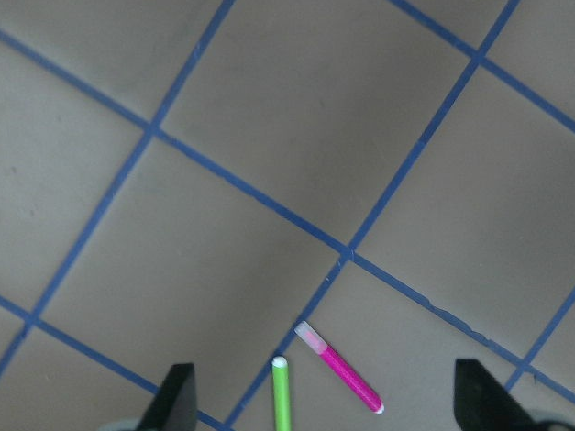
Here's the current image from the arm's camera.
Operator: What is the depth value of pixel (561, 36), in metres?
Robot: I'd estimate 0.429 m.
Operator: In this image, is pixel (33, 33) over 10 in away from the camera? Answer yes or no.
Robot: yes
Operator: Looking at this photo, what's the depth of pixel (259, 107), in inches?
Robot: The camera is 16.9 in from pixel (259, 107).
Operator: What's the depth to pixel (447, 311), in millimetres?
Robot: Approximately 462 mm.
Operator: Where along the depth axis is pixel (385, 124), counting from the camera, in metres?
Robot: Roughly 0.435 m.
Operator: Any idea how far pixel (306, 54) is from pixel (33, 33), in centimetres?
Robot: 26.6 cm or so.
